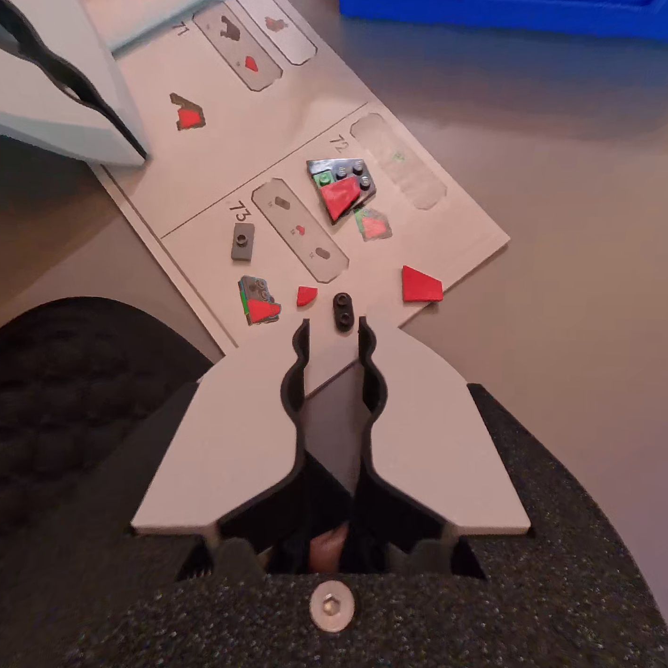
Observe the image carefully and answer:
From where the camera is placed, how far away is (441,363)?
10.0 centimetres

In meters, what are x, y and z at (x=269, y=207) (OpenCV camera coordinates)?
(-0.029, -0.056, 0.170)

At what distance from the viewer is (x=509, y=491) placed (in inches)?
2.64

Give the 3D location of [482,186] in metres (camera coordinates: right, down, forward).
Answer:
(0.067, -0.067, 0.173)

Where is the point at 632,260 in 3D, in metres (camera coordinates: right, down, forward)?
(0.131, -0.032, 0.165)

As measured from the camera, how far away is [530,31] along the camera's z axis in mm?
193

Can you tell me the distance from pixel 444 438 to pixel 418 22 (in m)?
0.213

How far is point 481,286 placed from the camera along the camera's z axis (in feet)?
0.532

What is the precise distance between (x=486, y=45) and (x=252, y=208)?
14.4 cm

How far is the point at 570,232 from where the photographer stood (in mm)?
168

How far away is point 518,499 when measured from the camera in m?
0.066

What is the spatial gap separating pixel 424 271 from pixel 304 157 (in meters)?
0.077

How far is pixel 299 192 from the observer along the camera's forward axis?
172mm

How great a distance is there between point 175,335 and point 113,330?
0.070ft

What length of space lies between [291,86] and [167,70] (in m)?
0.060

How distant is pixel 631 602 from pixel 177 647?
6.1 centimetres

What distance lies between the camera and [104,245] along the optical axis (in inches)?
6.55

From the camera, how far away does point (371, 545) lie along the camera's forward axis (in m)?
0.128
